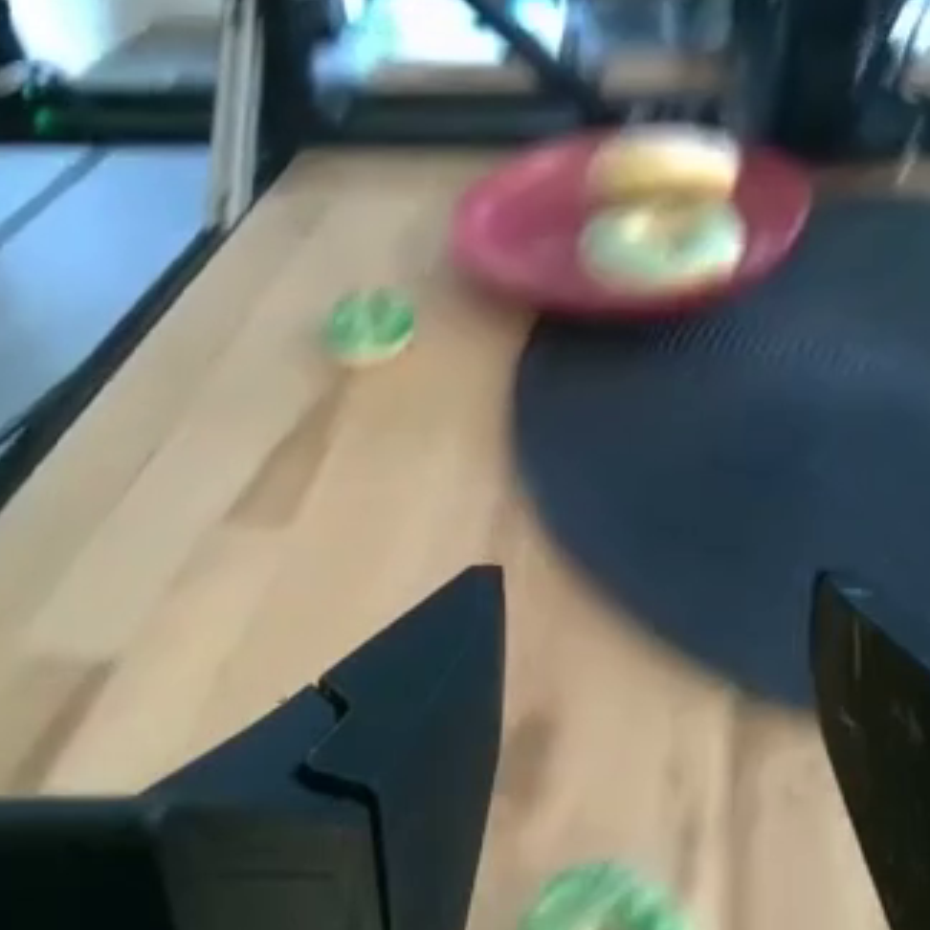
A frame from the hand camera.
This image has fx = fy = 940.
Looking at the image, the yellow mini donut seen at x=661, y=162 is positioned relative to the green mini donut seen at x=604, y=914 in this vertical direction: up.
toward the green mini donut seen at x=604, y=914, the camera-relative depth direction for the yellow mini donut seen at x=661, y=162: closer
